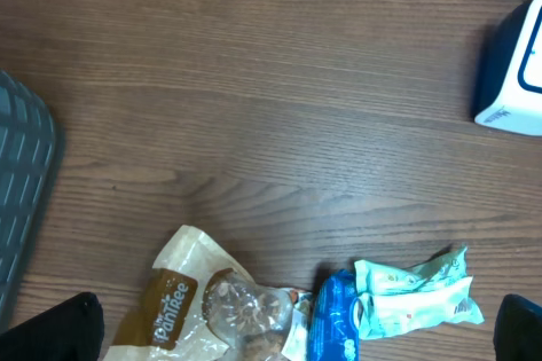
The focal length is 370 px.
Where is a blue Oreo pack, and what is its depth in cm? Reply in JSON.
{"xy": [334, 330], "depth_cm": 35.0}
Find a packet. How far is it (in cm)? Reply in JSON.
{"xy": [214, 332], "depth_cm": 34.9}
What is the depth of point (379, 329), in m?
0.366
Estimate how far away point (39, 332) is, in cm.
7.2
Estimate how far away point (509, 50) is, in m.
0.355
